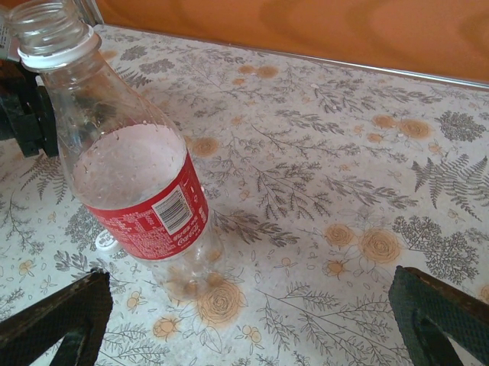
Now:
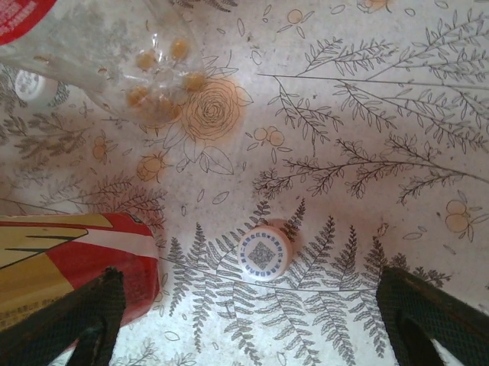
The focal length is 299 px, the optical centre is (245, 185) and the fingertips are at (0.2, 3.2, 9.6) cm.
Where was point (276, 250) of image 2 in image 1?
out of view
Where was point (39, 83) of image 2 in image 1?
[114, 242]
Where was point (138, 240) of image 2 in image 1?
out of view
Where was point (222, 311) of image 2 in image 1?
out of view
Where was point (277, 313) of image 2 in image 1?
out of view
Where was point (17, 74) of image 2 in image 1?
[102, 231]
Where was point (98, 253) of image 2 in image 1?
out of view
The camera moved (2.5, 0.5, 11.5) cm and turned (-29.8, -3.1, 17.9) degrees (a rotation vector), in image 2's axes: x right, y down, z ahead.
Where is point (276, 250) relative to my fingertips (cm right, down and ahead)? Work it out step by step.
Same point in image 1: out of view, so can't triangulate
Estimated depth ≈ 16.1 cm
Right of the camera = (x - centre x) · depth / focal length = (276 - 245) · 16.1 / 299 = 1.7 cm
Down from the camera = (y - centre y) · depth / focal length = (250 - 185) · 16.1 / 299 = 3.5 cm
From the fingertips = (right, down, depth) - fingertips = (1.7, 3.5, 16.1) - (0.2, 3.2, 9.6) = (1.5, 0.3, 6.5) cm
Between the fingers? no
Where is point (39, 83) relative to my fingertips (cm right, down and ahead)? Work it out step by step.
Same point in image 1: (114, 242)
Lens distortion: small
Corrected for the turn = (114, 242) rotated by (29.8, 3.1, -17.9) degrees = (131, 121)
Disparity in x = 131 - 39 = 92 px
Pixels from centre = 131 - 245 = -114 px
Depth = (focal length · move right - pixels from centre · move ahead) / disparity = (299 · 2.5 - (-114) · 11.5) / 92 = (747.5 - (-1311)) / 92 = 2058.5 / 92 = 22.4 cm
Right of the camera ≈ -15.7 cm
Down from the camera ≈ -7.8 cm
From the fingertips = (right, down, depth) - fingertips = (-15.7, -7.8, 22.4) - (0.2, 3.2, 9.6) = (-15.9, -11.0, 12.8) cm
Between the fingers? no
